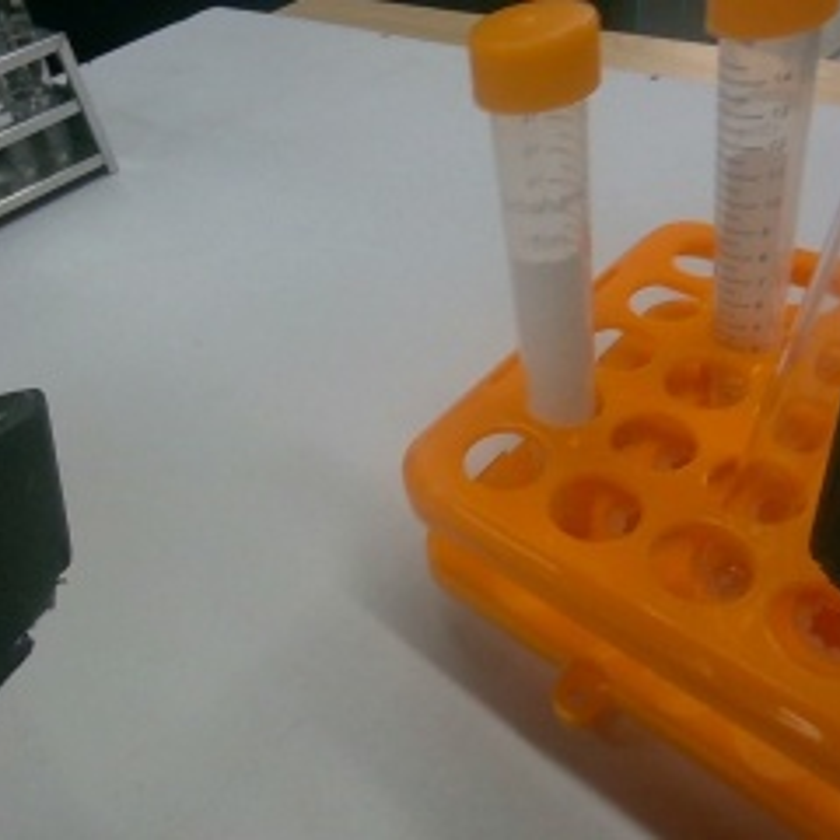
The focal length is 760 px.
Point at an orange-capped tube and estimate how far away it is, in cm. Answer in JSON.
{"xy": [537, 43], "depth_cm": 11.5}
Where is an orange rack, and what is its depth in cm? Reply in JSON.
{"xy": [624, 547], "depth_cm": 14.3}
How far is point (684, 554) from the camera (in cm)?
14.2
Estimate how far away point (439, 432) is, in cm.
17.2
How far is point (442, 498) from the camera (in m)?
0.161
